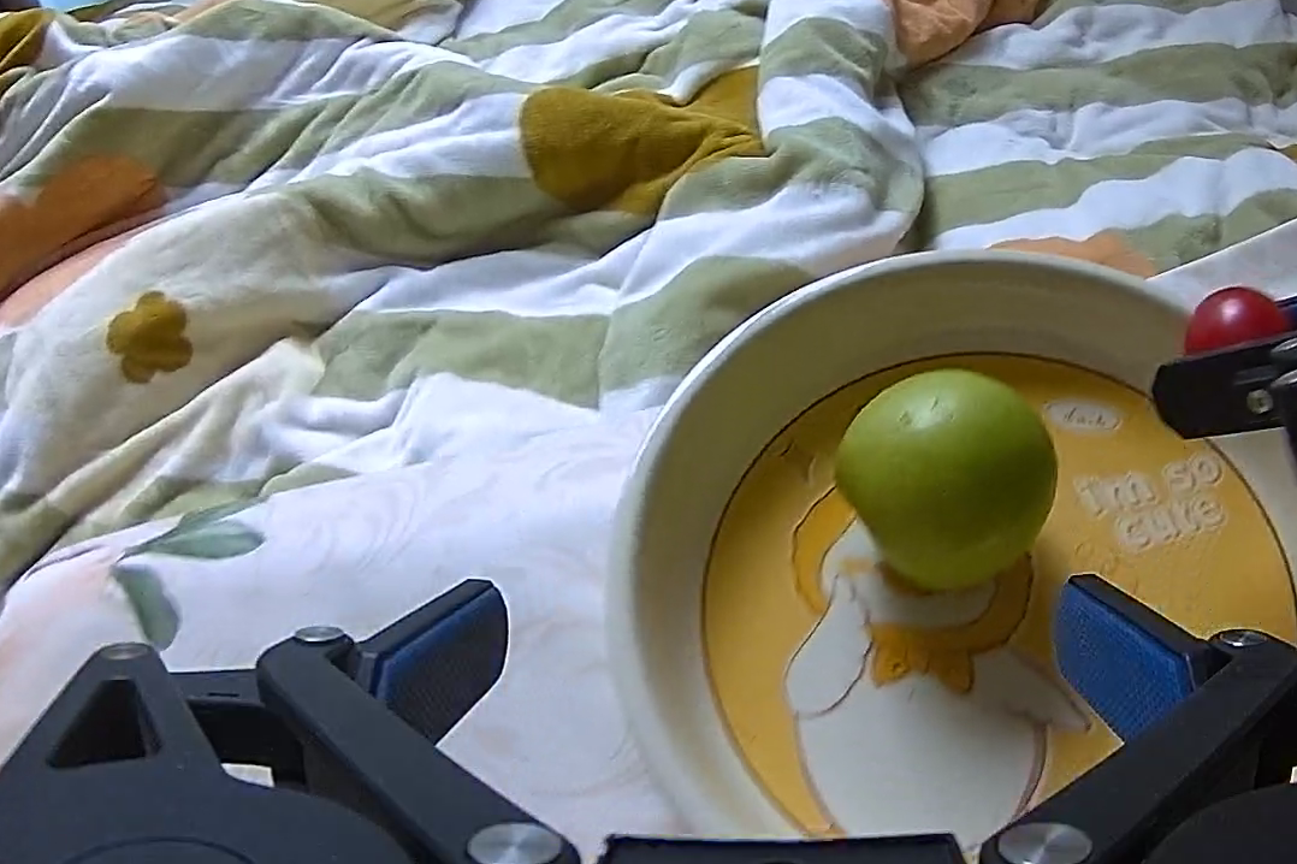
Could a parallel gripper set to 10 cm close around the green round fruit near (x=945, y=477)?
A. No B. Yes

B. Yes

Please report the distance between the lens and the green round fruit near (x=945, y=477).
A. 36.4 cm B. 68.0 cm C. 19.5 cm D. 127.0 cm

C. 19.5 cm

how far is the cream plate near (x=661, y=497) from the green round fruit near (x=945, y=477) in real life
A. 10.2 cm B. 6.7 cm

B. 6.7 cm

